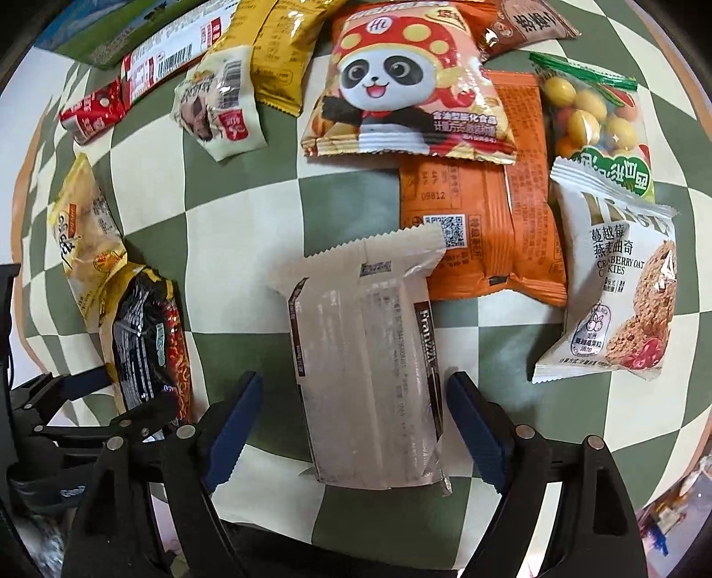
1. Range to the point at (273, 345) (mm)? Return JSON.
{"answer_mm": 125}
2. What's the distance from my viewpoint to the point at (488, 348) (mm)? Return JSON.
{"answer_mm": 108}
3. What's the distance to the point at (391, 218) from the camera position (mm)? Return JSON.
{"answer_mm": 107}
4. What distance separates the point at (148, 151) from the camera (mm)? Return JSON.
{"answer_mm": 123}
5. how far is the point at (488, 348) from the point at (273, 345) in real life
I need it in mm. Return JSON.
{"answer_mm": 98}
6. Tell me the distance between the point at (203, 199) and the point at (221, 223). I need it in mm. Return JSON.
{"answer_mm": 20}
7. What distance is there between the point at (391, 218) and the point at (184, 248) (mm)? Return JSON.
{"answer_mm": 111}
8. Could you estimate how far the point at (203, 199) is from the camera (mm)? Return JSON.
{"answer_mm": 123}
